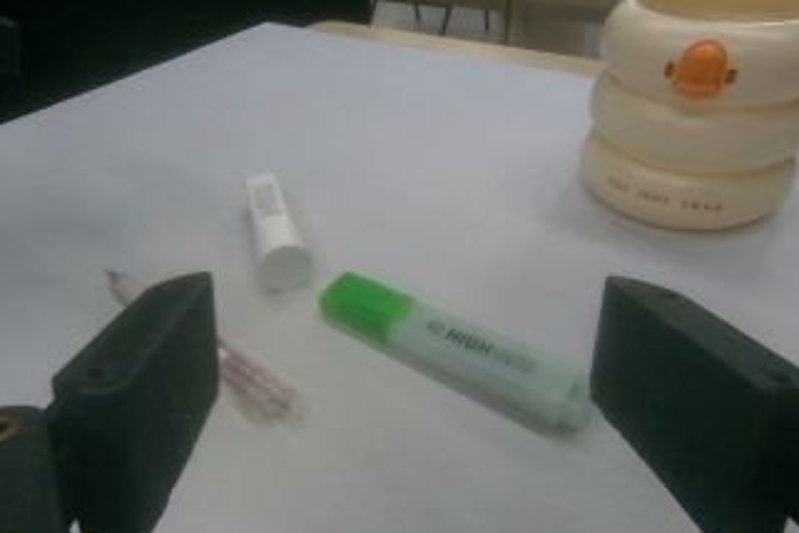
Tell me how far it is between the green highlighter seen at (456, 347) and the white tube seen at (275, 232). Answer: approx. 4.3 inches
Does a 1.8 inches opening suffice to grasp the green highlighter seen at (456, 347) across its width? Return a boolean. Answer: true
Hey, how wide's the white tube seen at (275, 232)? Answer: approx. 0.9 inches
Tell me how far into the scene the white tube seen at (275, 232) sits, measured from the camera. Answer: approx. 10.5 inches
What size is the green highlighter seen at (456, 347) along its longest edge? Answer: approx. 4.6 inches
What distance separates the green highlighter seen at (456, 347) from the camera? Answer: approx. 8.3 inches
